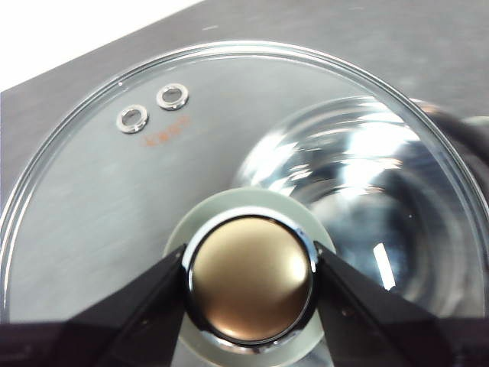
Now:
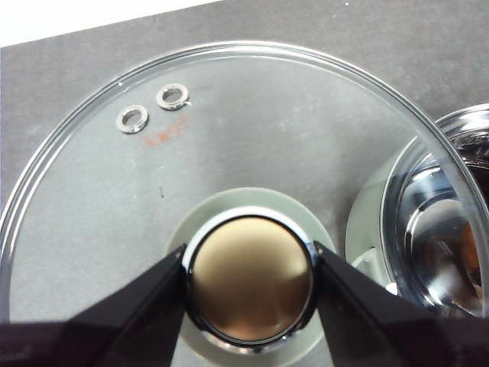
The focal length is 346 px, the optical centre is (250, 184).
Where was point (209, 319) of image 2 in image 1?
moved
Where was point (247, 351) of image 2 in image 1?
moved
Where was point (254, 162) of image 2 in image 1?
[150, 201]
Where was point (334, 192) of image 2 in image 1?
hidden
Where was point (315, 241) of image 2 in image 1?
on the gripper
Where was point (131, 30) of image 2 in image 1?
[12, 98]
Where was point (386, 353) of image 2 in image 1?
on the gripper
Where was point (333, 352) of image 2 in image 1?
on the gripper
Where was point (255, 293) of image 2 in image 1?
moved
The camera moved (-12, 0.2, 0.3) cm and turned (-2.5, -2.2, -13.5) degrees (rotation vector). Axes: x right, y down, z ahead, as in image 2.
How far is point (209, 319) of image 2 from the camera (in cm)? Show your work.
Same point in image 1: it moved, so can't triangulate
Estimated depth: about 10.6 cm
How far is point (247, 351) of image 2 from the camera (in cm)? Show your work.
Same point in image 1: it moved, so can't triangulate
Estimated depth: about 10.4 cm
